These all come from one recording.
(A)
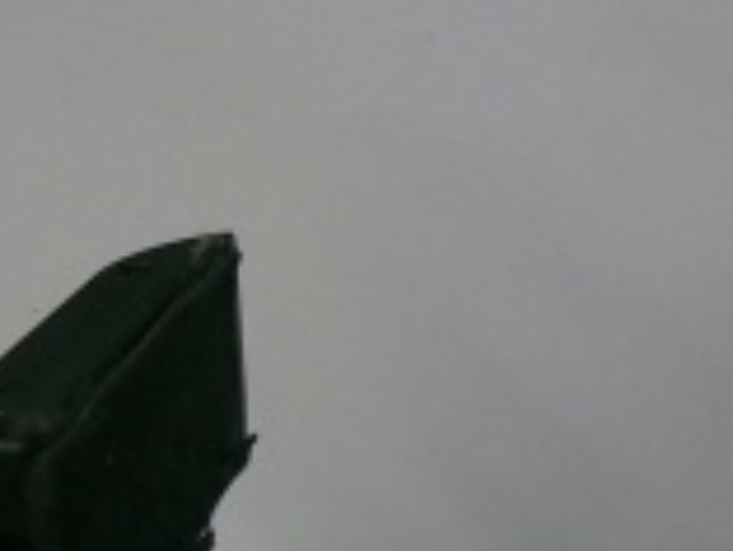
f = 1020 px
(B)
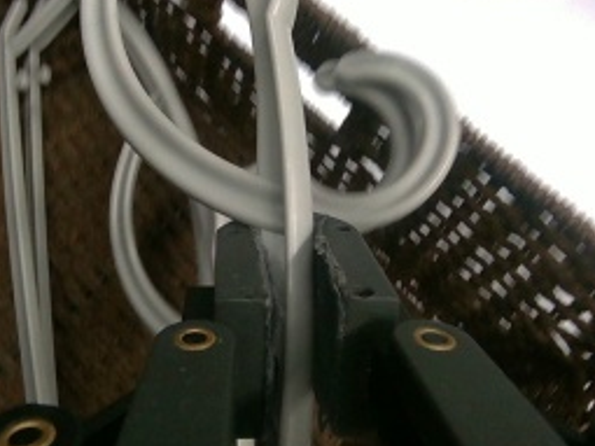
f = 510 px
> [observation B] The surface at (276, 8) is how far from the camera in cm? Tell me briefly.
Around 12.0 centimetres.
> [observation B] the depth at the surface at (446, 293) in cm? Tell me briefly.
About 26.2 centimetres.
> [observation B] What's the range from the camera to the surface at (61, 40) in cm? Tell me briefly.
Looks like 28.9 centimetres.
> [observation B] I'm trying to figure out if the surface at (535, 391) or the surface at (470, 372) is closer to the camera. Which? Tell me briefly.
That's the surface at (470, 372).
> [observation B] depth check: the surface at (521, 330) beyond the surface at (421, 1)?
no
